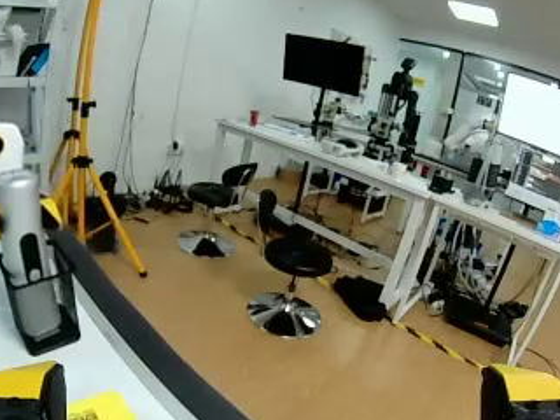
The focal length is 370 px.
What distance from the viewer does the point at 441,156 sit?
3030 mm

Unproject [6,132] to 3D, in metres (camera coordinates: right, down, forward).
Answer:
(-0.313, -0.090, 0.331)

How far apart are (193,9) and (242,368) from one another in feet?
8.584

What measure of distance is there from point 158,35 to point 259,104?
133.4 cm

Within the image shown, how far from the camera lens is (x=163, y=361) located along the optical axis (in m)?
0.383

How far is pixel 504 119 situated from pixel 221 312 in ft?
5.967

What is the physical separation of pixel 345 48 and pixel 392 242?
1.679 metres

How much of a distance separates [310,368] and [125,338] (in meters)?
1.239

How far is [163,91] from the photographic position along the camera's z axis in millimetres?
2709

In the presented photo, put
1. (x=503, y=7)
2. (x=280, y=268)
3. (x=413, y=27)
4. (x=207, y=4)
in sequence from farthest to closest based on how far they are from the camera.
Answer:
1. (x=413, y=27)
2. (x=503, y=7)
3. (x=207, y=4)
4. (x=280, y=268)

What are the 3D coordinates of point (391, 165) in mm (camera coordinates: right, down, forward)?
(643, -258, 2062)

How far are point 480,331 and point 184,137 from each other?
2.664 metres

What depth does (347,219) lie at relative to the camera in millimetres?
3290

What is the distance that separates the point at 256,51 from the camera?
3288 mm

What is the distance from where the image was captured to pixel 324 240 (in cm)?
279.0

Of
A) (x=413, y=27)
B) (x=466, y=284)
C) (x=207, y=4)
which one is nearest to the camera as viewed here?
(x=466, y=284)

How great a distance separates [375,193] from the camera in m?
3.537

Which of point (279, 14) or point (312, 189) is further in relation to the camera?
point (312, 189)

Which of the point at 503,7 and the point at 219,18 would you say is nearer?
the point at 219,18

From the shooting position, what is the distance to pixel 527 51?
13.718ft

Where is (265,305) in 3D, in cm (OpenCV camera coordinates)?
(-7.4, 48.1, 181.9)

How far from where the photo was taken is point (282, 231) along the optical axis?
8.470 ft
